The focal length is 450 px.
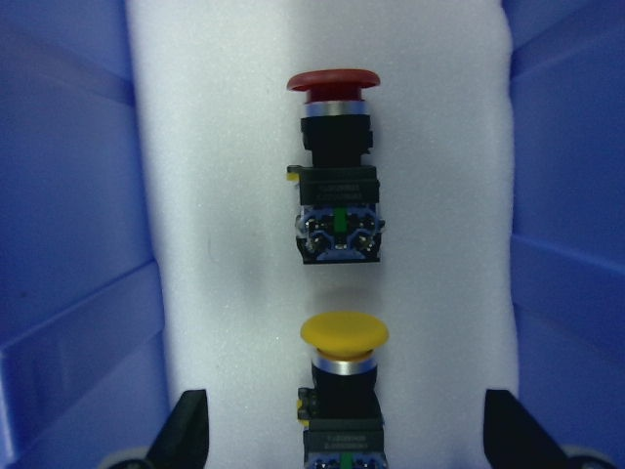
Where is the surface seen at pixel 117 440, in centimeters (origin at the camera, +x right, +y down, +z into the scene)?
(-7.5, 7.8, 17.2)

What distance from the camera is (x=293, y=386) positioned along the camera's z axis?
0.731ft

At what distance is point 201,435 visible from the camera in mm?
139

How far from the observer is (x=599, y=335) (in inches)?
6.02

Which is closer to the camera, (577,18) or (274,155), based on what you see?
(577,18)

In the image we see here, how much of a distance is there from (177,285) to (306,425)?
0.09 meters

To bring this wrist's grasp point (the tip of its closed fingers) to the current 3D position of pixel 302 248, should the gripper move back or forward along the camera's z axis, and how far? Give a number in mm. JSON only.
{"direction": "forward", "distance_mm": 27}

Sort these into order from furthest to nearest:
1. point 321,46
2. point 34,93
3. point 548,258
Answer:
point 321,46 → point 548,258 → point 34,93

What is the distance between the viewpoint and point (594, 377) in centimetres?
15.8

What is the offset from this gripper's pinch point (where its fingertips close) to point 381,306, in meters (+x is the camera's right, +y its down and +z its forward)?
(0.019, -0.024, 0.057)

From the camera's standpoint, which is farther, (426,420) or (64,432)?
(426,420)

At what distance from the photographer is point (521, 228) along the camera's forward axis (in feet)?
0.67

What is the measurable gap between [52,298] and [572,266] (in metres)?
0.18

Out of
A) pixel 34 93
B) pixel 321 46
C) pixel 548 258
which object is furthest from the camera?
pixel 321 46

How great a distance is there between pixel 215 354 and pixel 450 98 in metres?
0.16

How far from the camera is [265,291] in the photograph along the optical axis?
21.7cm

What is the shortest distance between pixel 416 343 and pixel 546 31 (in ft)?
0.47

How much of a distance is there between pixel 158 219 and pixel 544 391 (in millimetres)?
188

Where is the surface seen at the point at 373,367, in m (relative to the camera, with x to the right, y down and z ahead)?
(0.025, 0.057, 0.196)

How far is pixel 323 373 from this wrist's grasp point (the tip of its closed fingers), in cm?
3.6

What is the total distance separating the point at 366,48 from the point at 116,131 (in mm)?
115

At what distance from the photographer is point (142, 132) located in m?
0.21

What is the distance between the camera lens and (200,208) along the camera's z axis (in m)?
0.21

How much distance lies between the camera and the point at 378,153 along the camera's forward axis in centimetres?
20.9

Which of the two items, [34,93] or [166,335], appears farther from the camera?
[166,335]

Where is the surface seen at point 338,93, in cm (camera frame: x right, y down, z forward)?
(0.9, -5.6, 17.8)

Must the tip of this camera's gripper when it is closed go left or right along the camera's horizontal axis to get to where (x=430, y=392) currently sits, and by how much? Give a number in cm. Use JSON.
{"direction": "right", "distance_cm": 4.4}
